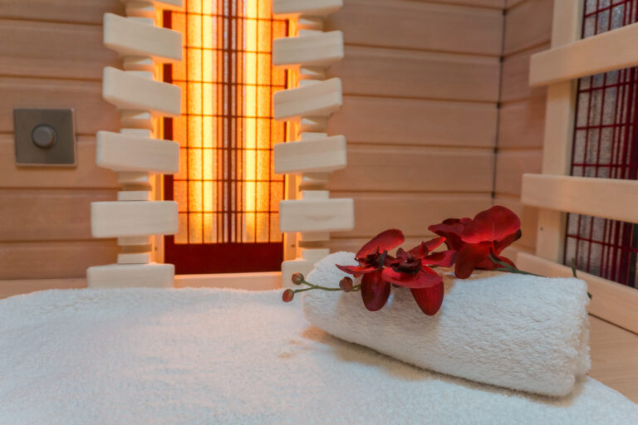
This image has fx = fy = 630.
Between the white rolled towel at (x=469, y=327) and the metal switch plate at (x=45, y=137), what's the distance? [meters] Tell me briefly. It's about 0.740 m.
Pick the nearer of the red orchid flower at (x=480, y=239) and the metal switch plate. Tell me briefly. Pretty sure it's the red orchid flower.
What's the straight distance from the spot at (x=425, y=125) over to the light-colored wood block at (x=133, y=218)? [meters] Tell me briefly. Just about 0.555 m.
